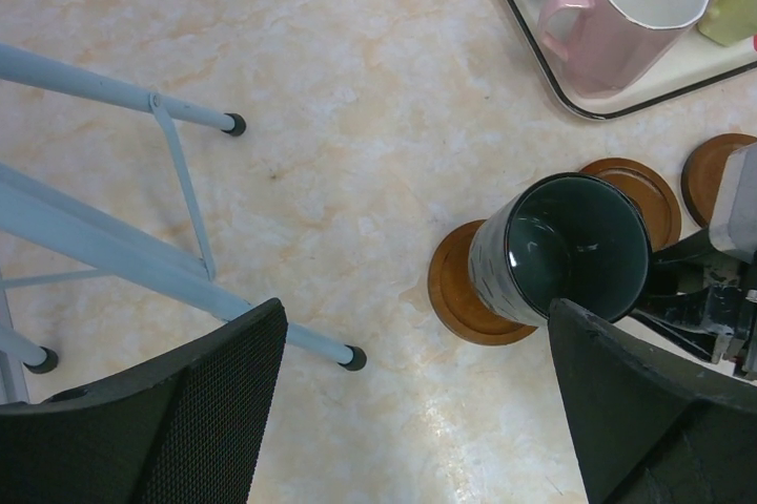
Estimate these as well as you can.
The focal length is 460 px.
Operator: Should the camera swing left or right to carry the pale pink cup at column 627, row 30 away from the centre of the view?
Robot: Left.
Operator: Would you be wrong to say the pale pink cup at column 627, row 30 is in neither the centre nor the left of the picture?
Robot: No.
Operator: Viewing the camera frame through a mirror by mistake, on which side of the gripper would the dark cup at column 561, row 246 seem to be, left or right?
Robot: Left.
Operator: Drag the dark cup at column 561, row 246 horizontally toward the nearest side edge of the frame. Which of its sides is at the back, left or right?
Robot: Left.
